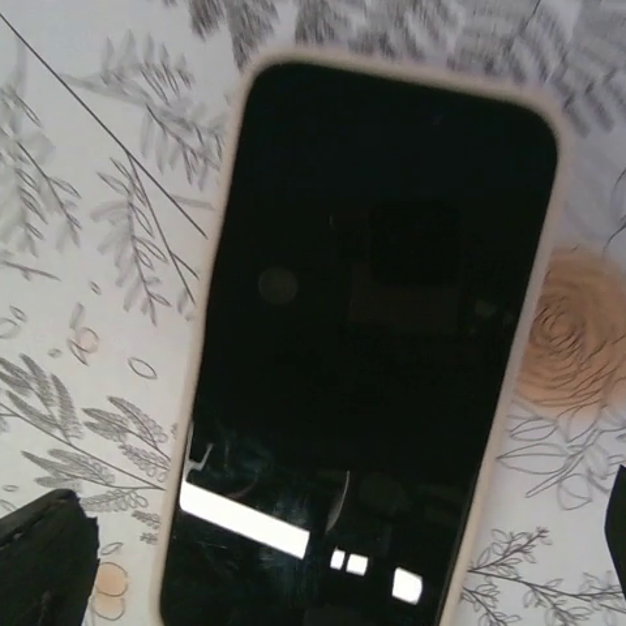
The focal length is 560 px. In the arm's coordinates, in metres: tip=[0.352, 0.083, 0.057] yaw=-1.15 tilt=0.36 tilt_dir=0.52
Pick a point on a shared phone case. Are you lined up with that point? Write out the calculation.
Shared phone case: at (434, 78)
Spot straight below the gripper: (371, 440)
Offset right in the image ≈ 0.016 m
Offset up in the image ≈ 0.085 m
Image right, in the arm's axes = (cos(yaw), sin(yaw)) = (cos(-1.15), sin(-1.15)) = (0.408, -0.913)
Image up, in the arm's axes = (-sin(yaw), cos(yaw)) = (0.913, 0.408)
Move = offset right × image right + offset up × image up = 0.016 × (0.408, -0.913) + 0.085 × (0.913, 0.408) = (0.084, 0.020) m
Target = tip + move = (0.352, 0.083) + (0.084, 0.020) = (0.436, 0.103) m
Length of the move = √(0.084² + 0.020²) = 0.086 m
Lined up (within 0.02 m)? 0.086 ≥ 0.02, so no
